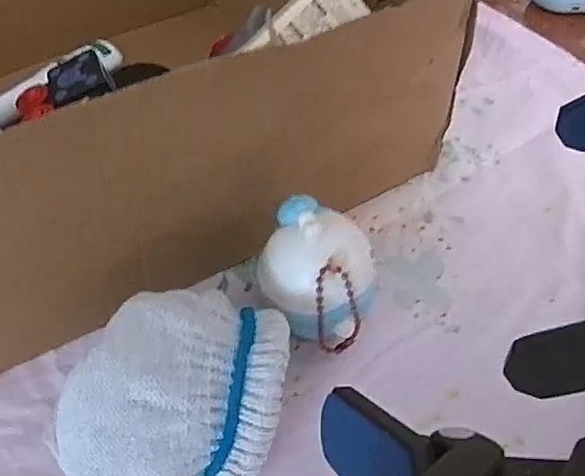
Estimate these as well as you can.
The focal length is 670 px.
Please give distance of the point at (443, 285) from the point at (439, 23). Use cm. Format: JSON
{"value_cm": 10.8}

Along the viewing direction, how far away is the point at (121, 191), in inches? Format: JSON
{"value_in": 8.3}

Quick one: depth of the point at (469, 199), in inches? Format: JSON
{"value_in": 12.7}

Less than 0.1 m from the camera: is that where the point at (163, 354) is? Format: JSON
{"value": false}

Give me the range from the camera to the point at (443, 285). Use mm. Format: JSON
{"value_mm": 285}

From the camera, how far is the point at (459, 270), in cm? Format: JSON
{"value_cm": 29.1}

